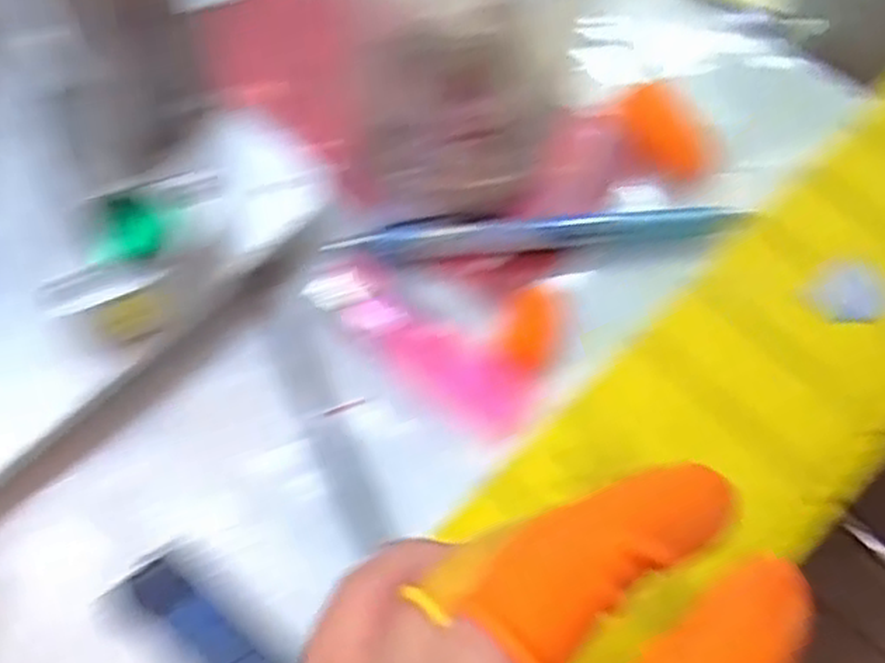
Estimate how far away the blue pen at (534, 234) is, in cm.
30.0
